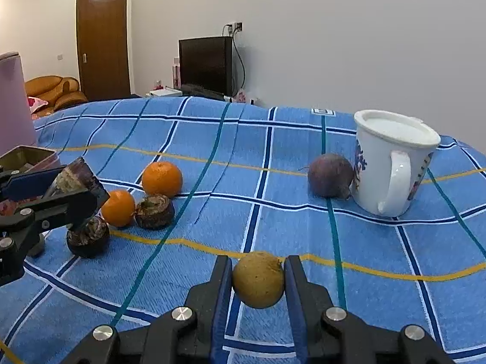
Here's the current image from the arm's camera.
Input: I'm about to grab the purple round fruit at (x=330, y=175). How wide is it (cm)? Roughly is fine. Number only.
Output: 5
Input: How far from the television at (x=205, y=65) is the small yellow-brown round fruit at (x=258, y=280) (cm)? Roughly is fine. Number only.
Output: 205
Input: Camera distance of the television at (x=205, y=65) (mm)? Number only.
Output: 1832
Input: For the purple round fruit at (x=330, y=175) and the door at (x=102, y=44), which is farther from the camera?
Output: door
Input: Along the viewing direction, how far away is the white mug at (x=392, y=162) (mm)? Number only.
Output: 213
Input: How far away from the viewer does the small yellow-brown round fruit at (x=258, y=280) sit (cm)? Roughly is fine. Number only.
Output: 11
